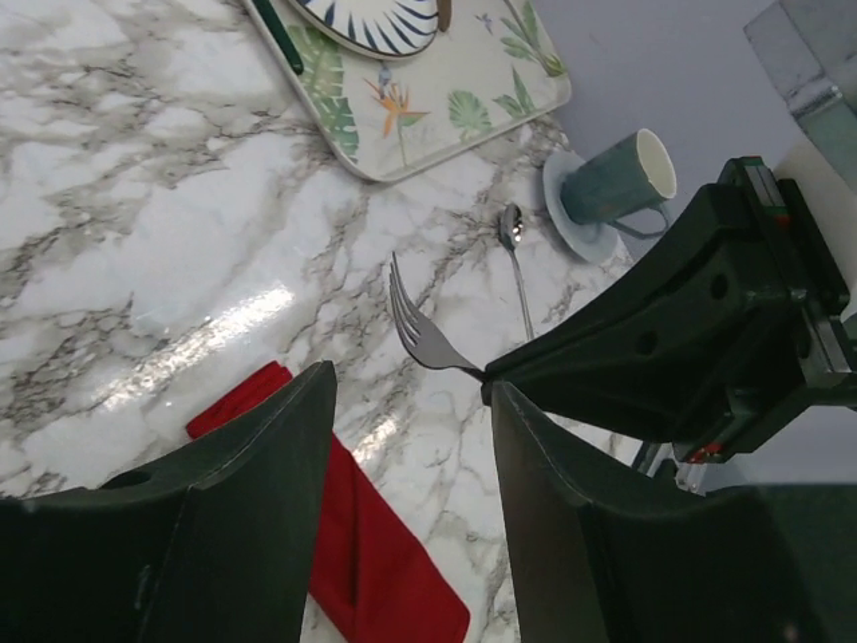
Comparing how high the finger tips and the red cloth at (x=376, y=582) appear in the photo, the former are higher.
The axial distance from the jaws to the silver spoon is 36 centimetres.
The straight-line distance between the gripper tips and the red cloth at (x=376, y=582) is 26 centimetres.
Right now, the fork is 6 centimetres from the gripper tips.
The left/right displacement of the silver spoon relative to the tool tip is 9 centimetres to the right.
